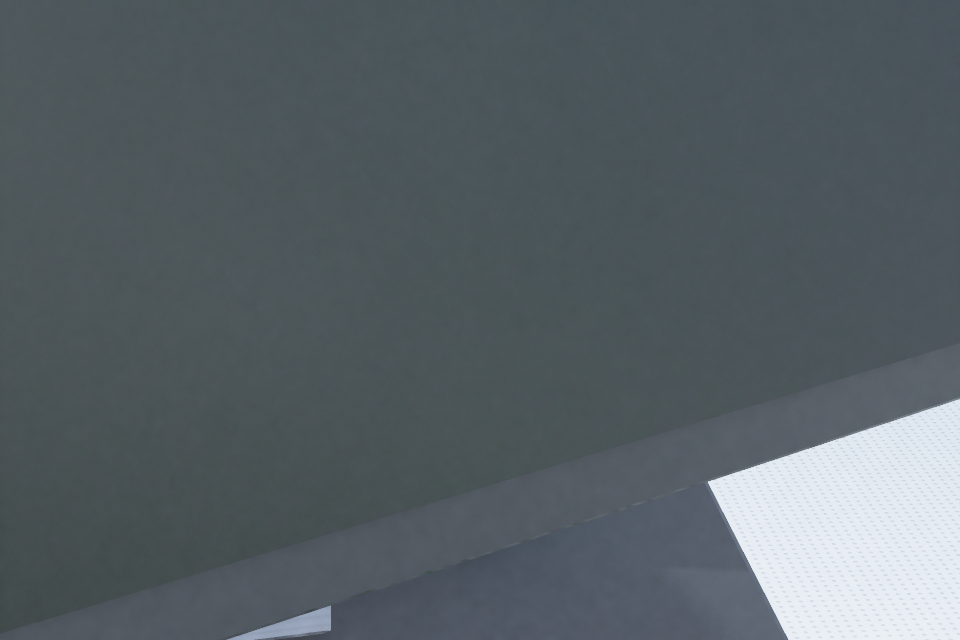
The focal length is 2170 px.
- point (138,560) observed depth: 28.3 cm
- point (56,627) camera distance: 27.8 cm
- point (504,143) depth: 30.6 cm
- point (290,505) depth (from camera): 29.7 cm
